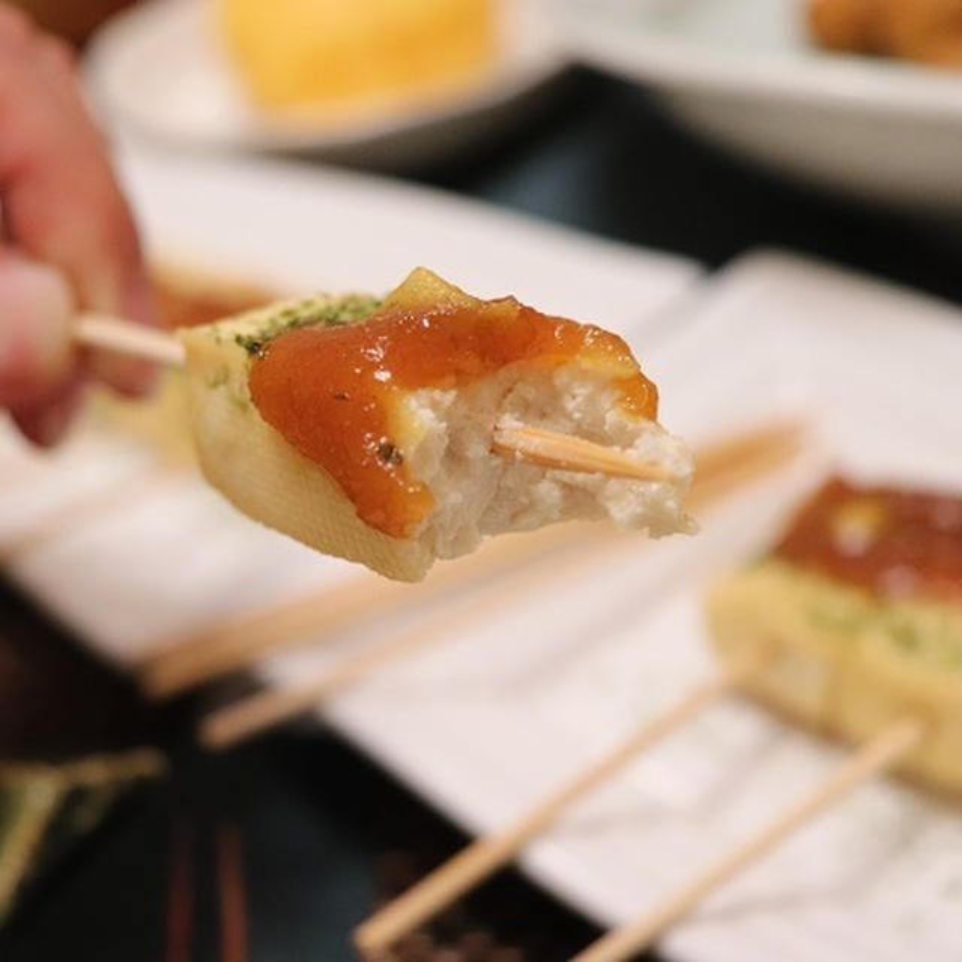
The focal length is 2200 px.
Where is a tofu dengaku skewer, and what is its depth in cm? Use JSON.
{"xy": [429, 423], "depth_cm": 22.3}
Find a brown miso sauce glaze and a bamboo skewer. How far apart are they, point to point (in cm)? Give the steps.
Brown miso sauce glaze: at (397, 361), depth ≈ 22.4 cm
Bamboo skewer: at (393, 595), depth ≈ 37.8 cm
Difference in the image plane ≈ 3.3 cm
Depth difference = 37.8 − 22.4 = 15.4 cm
Distance = √(difference in the image plane² + depth difference²) = √(3.3² + 15.4²) = 15.7 cm
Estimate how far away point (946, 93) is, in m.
0.384
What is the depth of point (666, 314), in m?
0.443
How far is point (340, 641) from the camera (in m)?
0.368
